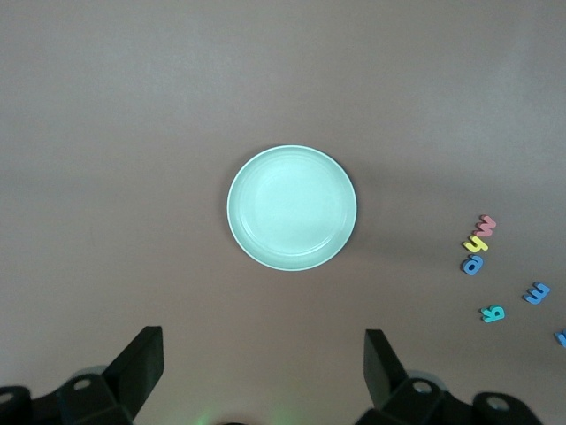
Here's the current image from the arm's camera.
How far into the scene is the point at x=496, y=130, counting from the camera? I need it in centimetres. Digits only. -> 52
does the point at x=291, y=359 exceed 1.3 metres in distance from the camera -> no
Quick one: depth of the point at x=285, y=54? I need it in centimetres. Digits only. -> 49
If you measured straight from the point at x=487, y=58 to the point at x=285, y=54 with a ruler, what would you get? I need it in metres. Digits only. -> 0.29
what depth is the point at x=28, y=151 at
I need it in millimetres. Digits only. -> 537
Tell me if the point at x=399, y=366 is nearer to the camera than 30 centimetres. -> yes
